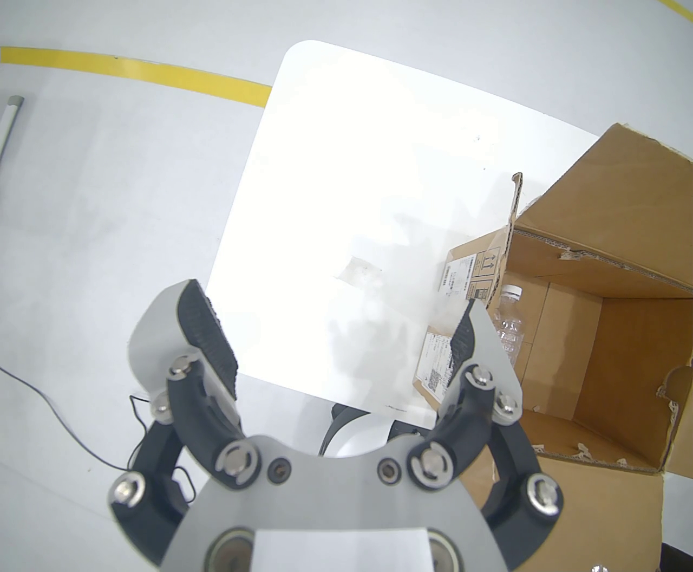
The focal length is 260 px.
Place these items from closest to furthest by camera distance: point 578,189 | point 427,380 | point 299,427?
point 578,189
point 427,380
point 299,427

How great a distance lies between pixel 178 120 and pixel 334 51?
0.944 meters

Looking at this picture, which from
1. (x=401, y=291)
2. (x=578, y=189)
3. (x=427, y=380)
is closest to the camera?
(x=578, y=189)

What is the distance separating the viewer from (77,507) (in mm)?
1005

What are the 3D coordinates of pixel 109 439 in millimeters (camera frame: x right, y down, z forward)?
(-956, 635, 1014)

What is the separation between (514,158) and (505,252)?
0.292m

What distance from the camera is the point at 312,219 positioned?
43.4 centimetres

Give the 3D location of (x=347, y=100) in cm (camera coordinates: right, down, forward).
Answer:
(1.9, -32.5, 43.7)

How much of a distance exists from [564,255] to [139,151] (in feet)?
4.708

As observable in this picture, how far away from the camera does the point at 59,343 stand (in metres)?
1.019

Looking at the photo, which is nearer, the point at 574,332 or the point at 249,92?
the point at 574,332

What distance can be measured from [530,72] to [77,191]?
81.21 inches

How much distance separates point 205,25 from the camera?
1.045m

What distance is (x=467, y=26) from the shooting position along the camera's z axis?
3.486ft

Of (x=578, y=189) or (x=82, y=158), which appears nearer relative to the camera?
(x=578, y=189)

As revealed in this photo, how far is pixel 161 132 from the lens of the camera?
104.3cm

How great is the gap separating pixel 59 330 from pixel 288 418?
1.043 meters

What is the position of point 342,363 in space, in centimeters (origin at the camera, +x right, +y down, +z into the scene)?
(1.0, 12.5, 43.0)

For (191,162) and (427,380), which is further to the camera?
(191,162)

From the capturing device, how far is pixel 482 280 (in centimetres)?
30.1

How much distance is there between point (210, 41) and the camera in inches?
41.14

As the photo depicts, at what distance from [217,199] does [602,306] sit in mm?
1206

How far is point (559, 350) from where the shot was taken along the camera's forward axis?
43.0cm
